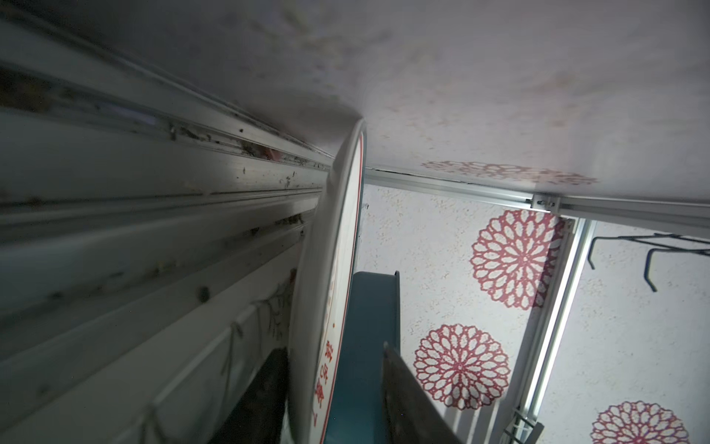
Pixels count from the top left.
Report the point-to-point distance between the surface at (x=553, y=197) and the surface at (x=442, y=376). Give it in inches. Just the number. 17.4
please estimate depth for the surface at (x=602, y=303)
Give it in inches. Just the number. 19.8
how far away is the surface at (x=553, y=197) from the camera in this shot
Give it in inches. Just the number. 18.1
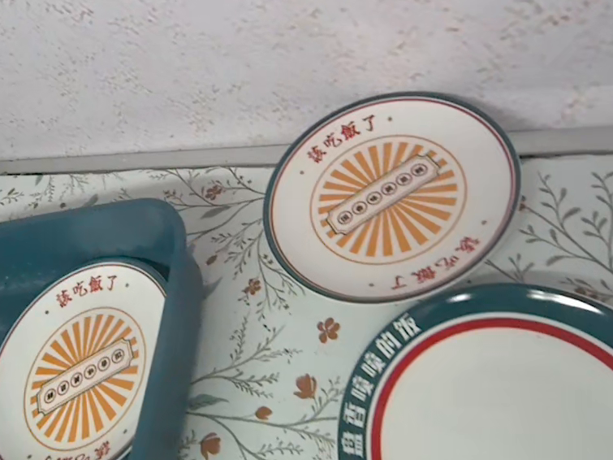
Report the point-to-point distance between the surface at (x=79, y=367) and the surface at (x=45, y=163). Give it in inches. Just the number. 12.8
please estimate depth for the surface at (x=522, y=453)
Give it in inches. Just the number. 12.5
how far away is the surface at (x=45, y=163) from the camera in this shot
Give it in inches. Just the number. 25.2
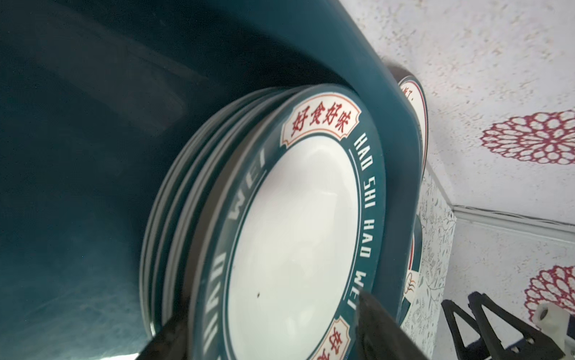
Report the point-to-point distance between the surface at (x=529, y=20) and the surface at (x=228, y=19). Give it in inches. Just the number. 11.2
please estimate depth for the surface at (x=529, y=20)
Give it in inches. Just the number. 8.8
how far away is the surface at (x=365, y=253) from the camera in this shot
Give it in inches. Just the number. 8.1
